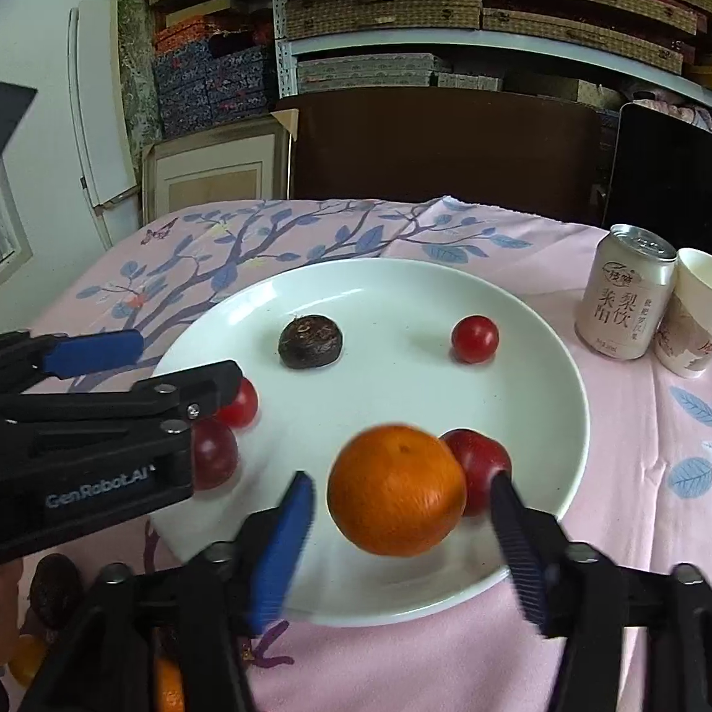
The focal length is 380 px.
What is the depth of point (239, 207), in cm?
47.2
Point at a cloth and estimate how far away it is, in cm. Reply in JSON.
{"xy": [711, 473], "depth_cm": 17.8}
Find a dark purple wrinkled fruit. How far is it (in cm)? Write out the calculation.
Pixel: (312, 338)
Edges: (278, 342), (342, 342)
Size in the image = 342 - 278 = 64 px
Actual size ≈ 4.1 cm
Depth = focal length × actual size / size in the image = 380 × 4.1 / 64 = 24.3 cm
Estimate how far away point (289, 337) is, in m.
0.236
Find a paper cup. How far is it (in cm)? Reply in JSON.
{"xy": [711, 299], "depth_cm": 18.8}
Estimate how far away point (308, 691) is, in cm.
11.9
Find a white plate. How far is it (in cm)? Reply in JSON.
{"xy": [395, 311], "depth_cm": 28.0}
